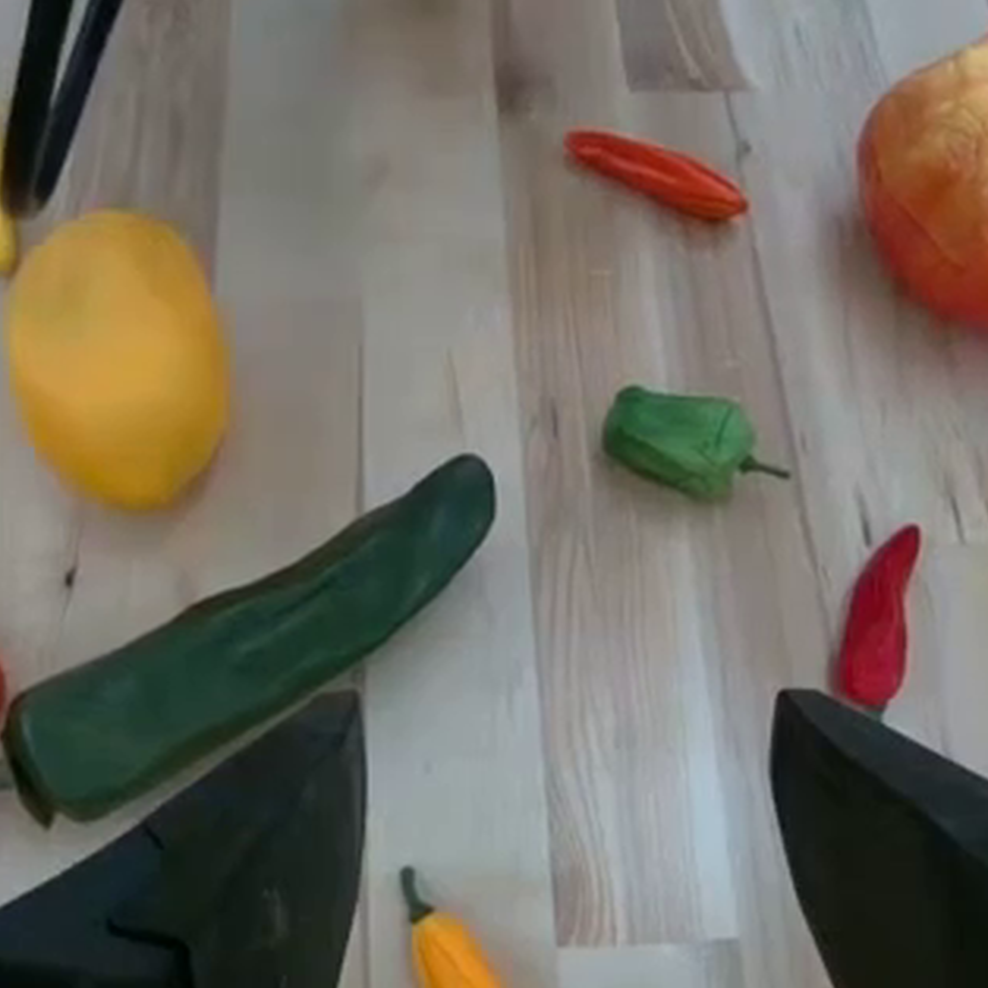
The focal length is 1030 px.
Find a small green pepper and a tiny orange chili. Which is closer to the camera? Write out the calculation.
Small green pepper: at (674, 435), depth ~ 26.6 cm
Tiny orange chili: at (662, 171), depth ~ 31.1 cm
Compare the depths: 26.6 < 31.1
Closer: small green pepper
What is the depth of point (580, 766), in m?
0.254
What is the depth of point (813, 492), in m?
0.284
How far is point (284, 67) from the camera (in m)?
0.332
